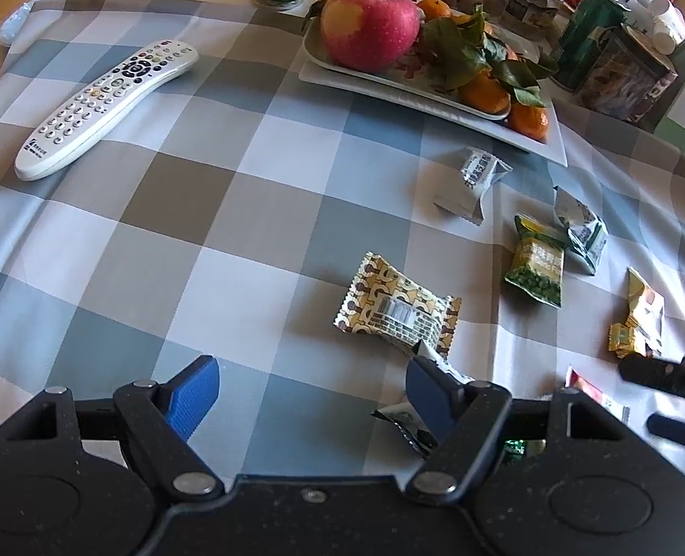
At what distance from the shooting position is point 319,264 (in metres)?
0.25

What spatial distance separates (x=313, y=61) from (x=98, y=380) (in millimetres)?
277

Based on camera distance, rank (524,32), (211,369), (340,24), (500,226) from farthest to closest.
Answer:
(524,32) → (500,226) → (340,24) → (211,369)

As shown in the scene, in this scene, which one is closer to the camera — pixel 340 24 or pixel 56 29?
pixel 340 24

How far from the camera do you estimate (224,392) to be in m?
0.21

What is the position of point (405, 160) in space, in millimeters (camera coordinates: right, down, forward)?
(48, -89, 301)

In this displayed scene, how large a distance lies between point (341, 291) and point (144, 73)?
0.765 feet

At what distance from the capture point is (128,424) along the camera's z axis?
0.07 meters

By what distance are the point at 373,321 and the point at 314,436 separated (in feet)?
0.23

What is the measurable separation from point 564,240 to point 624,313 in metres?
0.09

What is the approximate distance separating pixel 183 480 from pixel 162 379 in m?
0.17

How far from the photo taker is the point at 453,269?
268 mm

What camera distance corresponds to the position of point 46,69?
287 mm

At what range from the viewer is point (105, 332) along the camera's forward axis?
20.8cm

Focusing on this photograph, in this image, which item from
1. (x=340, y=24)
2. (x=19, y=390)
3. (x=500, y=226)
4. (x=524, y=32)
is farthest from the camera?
(x=524, y=32)

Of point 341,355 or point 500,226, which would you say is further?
point 500,226

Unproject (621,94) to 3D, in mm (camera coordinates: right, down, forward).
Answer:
(301, -191, 326)

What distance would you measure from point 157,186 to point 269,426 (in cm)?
17.3

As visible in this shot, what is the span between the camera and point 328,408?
0.22 metres

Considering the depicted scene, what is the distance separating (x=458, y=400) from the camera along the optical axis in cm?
10.4

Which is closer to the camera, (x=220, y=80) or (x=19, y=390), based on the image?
(x=19, y=390)

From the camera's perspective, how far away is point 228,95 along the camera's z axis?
0.985 ft

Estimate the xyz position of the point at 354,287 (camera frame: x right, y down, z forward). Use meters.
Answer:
(0.007, 0.006, 0.234)
